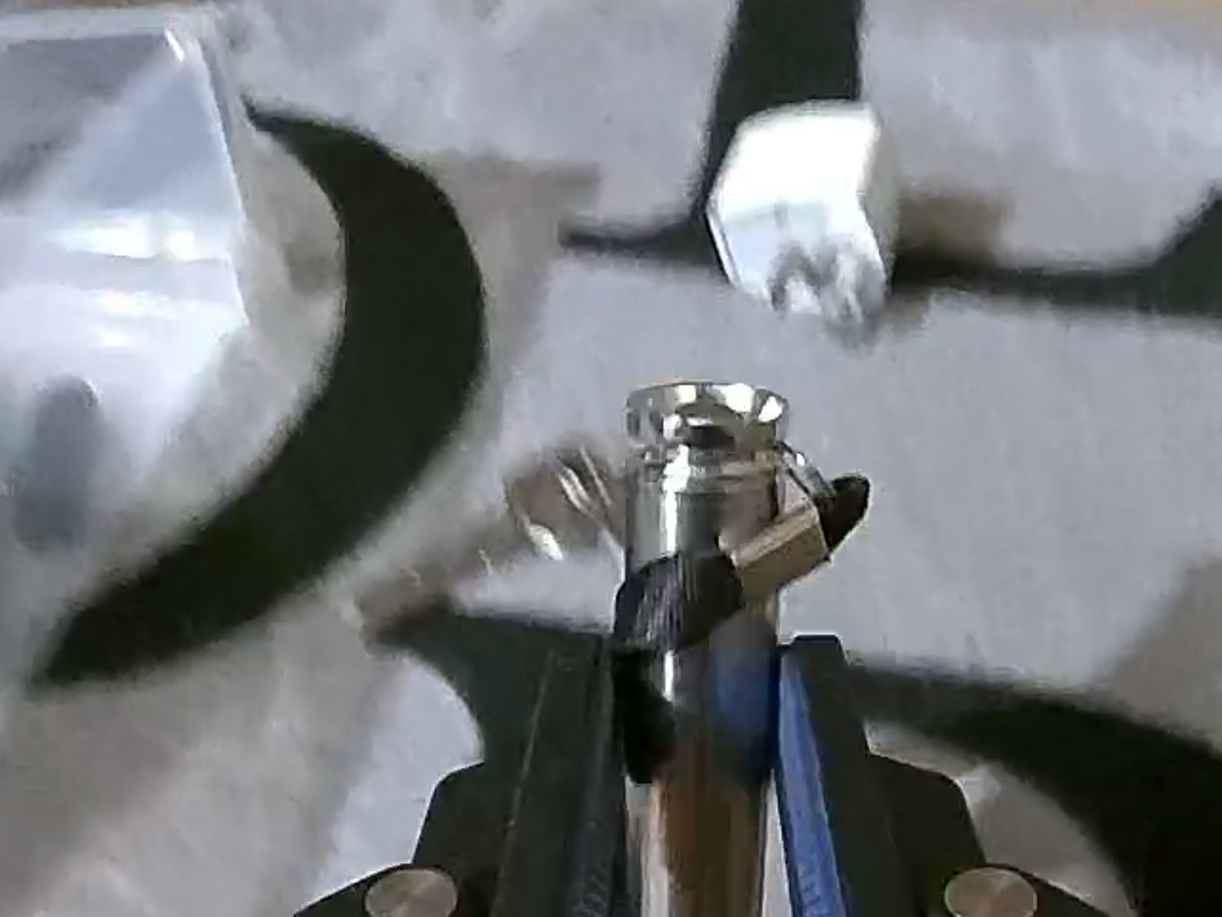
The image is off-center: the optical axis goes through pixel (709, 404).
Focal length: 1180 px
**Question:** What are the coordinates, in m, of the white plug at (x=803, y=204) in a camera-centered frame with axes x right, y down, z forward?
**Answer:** (0.026, -0.040, 0.249)

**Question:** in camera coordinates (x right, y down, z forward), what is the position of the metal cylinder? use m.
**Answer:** (0.003, 0.008, 0.122)

